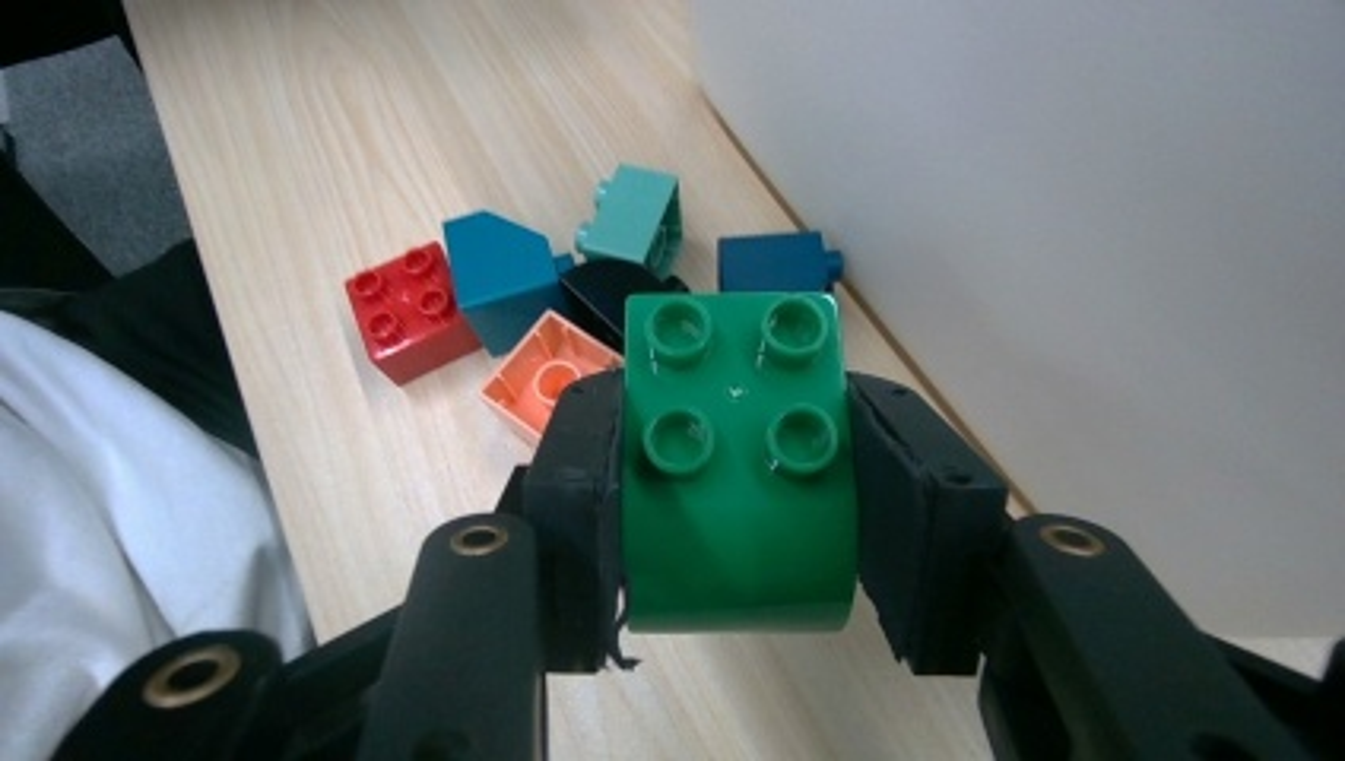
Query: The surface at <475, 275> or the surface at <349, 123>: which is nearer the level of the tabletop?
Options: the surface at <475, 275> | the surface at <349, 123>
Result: the surface at <349, 123>
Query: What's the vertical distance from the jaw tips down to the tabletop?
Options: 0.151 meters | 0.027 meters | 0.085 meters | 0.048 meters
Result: 0.085 meters
